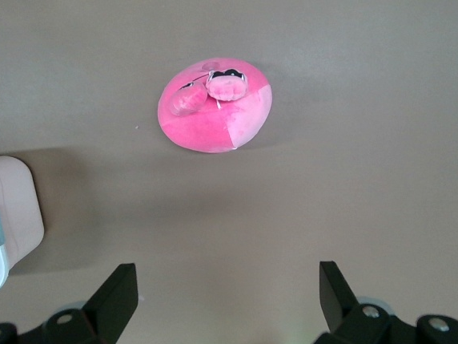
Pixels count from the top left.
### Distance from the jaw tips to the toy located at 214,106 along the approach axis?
28.8 cm.

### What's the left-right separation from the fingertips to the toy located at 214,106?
3.6 cm left.

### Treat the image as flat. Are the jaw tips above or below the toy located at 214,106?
Below.

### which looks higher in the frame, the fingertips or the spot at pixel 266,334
The fingertips.

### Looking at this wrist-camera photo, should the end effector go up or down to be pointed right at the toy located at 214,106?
Up.

